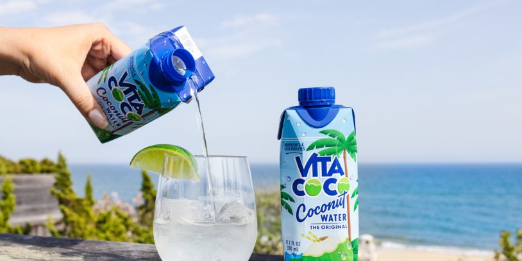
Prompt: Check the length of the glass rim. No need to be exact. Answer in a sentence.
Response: It comes to about 7 centimetres.

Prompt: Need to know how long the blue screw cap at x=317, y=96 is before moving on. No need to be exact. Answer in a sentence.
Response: It's about 3 centimetres long.

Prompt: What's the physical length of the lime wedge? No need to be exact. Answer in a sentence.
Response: My estimate is 5 centimetres.

